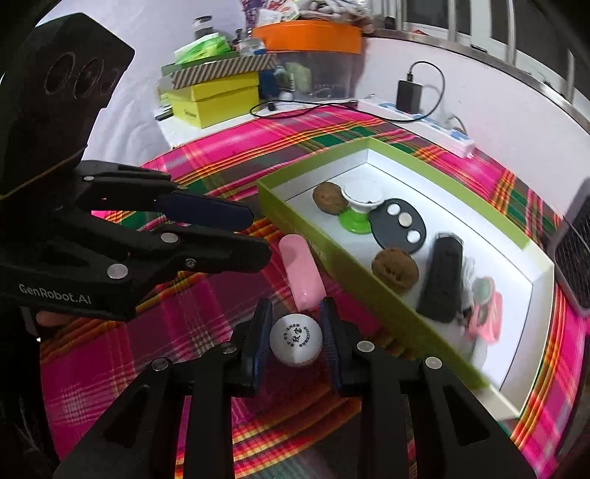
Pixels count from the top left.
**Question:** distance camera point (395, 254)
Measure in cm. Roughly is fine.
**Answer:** 13 centimeters

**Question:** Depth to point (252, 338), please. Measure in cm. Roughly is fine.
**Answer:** 8 centimeters

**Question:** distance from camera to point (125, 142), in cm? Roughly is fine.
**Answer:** 74 centimeters

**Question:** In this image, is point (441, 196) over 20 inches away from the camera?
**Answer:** no

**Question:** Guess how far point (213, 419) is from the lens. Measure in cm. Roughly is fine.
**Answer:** 5 centimeters

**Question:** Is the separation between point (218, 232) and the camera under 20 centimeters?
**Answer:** yes

